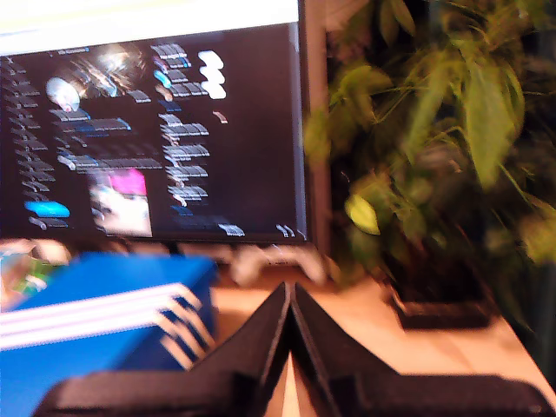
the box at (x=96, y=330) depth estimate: 0.389 m.
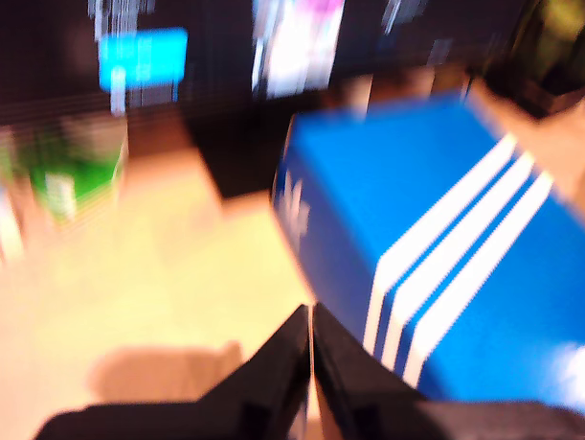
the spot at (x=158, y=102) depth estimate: 0.378 m.
